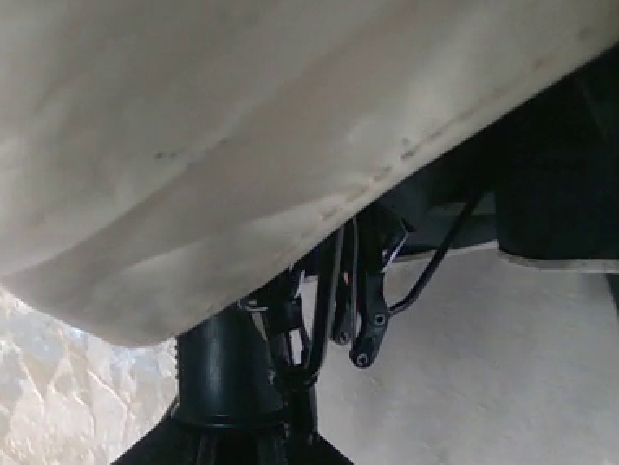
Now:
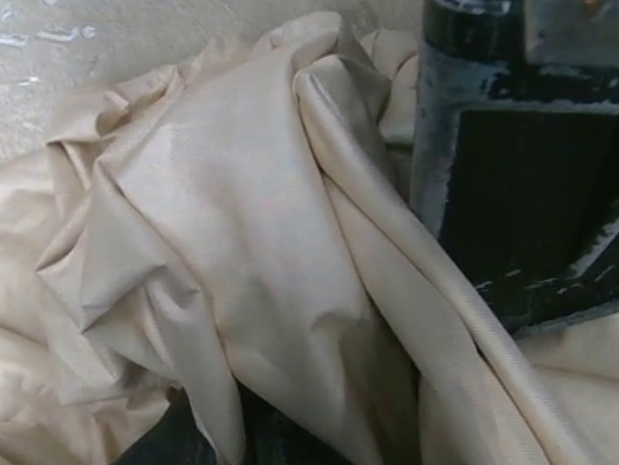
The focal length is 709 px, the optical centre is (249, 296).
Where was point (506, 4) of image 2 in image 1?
moved
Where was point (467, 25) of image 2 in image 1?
moved
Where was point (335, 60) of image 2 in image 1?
out of view
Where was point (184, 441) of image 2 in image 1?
on the gripper
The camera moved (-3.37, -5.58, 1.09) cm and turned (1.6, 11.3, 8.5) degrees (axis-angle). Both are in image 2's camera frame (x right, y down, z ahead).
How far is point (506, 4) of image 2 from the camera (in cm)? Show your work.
Same point in image 1: it moved, so can't triangulate
Depth ≈ 5.1 cm
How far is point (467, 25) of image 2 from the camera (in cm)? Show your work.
Same point in image 1: it moved, so can't triangulate
Depth ≈ 5.3 cm
